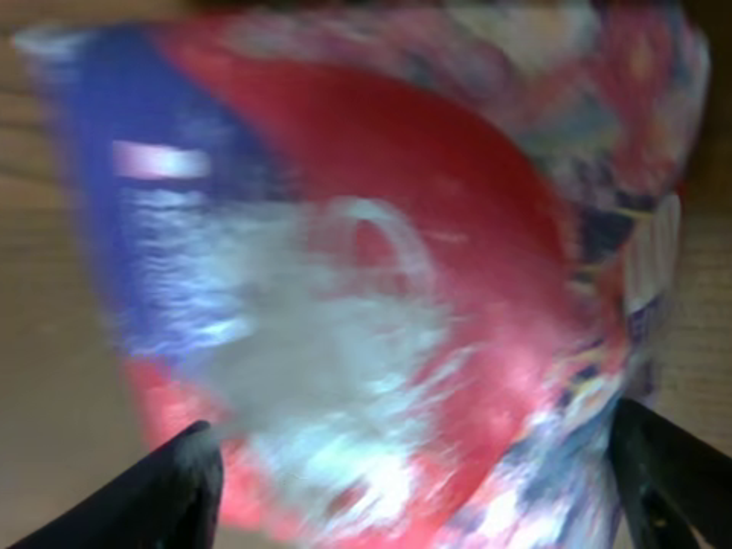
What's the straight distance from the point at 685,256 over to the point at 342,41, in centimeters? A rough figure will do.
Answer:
9 cm.
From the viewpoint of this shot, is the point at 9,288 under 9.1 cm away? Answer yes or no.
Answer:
No.
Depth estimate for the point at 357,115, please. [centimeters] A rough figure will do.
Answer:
8 cm.
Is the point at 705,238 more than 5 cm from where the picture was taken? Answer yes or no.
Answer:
Yes.
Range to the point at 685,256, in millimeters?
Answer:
113 mm.
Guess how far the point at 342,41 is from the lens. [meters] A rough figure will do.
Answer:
0.08 m.
